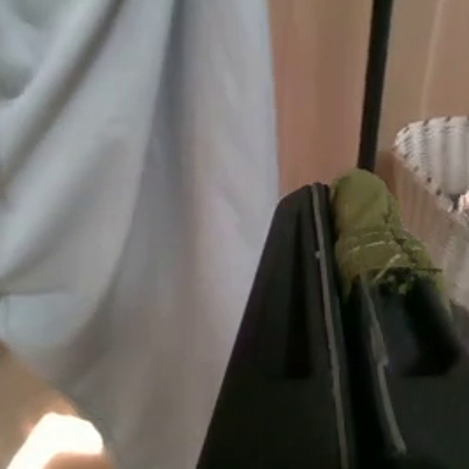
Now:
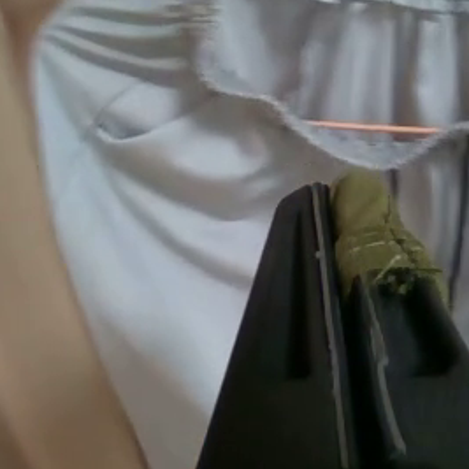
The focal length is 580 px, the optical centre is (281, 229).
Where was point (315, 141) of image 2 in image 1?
out of view
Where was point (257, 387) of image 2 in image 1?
on the gripper
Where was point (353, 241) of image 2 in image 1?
on the gripper
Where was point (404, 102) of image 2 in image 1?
out of view
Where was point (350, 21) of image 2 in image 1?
out of view
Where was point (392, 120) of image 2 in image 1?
out of view
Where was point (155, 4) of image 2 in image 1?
out of view
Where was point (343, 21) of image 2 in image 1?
out of view
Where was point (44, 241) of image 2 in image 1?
out of view
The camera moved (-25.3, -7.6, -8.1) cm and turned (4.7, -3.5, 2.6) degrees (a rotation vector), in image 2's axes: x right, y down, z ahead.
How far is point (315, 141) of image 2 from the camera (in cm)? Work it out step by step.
Match in image 1: out of view, so can't triangulate
Depth by eye ~ 33.4 cm
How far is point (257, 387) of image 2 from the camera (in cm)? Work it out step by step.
Match in image 1: it moves with the camera, so can't triangulate
Depth by eye ~ 8.2 cm
